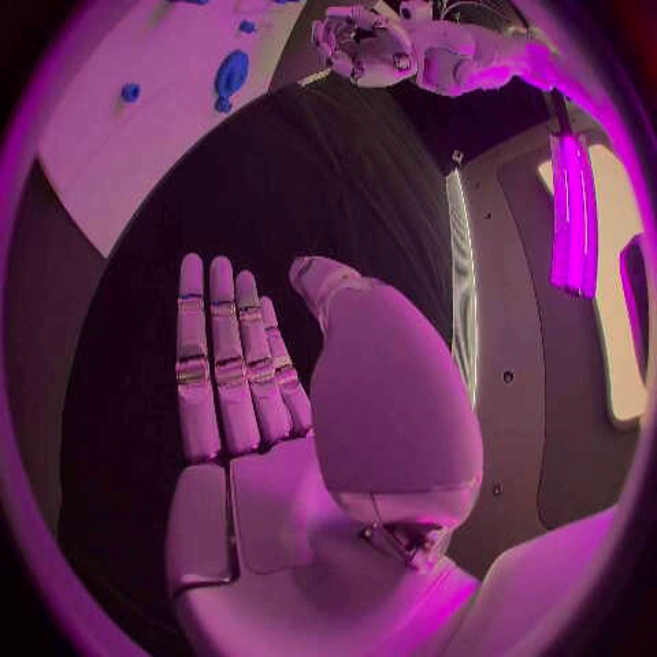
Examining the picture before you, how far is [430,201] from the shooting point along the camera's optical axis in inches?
59.85

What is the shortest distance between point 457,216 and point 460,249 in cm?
42.0

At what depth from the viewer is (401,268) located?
1.07 m

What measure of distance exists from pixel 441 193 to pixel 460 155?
0.65m

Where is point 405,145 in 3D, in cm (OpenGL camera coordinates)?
(78.1, 140.0, -134.2)

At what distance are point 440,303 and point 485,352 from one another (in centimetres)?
61.0

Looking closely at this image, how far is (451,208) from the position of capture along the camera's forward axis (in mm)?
1894

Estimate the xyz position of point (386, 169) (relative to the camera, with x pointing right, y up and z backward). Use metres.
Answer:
(0.439, 0.898, -1.080)

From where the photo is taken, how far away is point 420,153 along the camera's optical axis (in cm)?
156.1

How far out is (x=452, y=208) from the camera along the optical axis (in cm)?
187.9

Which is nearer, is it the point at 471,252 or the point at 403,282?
the point at 403,282

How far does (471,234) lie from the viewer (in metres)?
1.62

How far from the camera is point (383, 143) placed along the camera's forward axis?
1.11m

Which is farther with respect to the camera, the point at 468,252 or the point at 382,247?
the point at 468,252

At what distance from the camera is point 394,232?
106.0 centimetres

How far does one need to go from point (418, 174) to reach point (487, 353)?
4.965ft

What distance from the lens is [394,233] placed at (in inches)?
41.71

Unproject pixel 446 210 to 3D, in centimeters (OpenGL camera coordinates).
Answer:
(154.8, 118.9, -185.2)

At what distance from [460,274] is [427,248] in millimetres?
686

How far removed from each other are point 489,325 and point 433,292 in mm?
703
